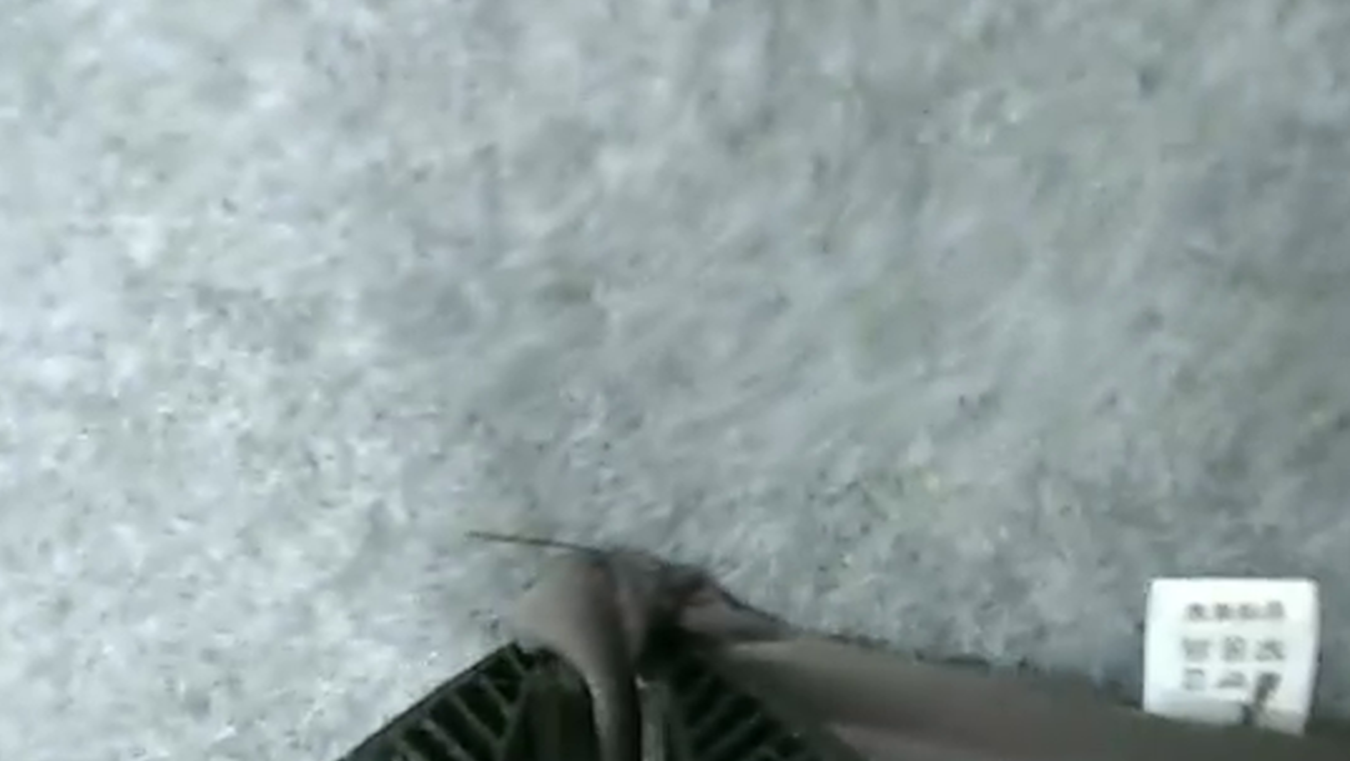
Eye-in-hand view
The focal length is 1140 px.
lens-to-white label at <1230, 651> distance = 0.12m
